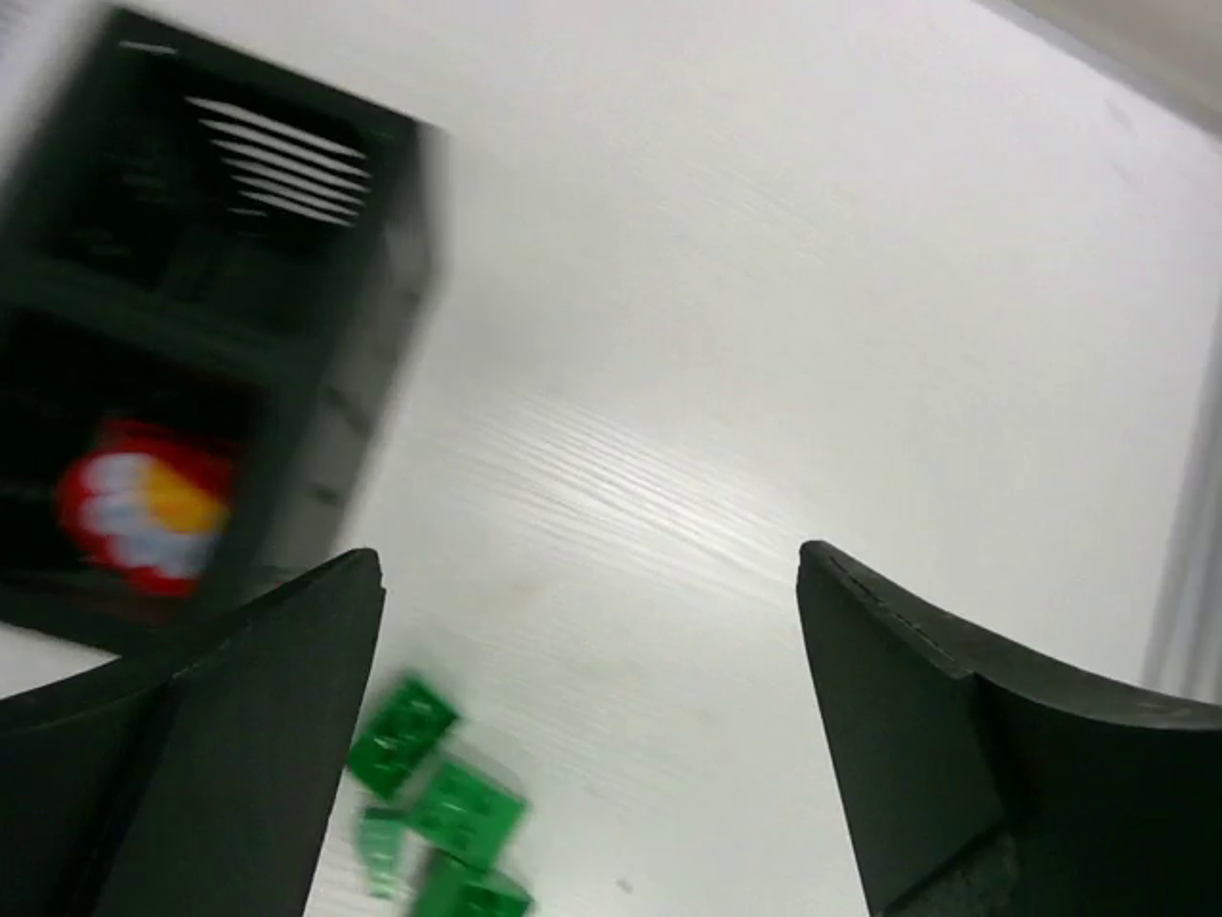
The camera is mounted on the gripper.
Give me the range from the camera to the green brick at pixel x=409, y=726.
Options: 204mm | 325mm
325mm
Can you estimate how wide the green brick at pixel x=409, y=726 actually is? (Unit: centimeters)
2.8cm.
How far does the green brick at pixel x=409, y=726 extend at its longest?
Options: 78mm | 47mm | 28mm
47mm
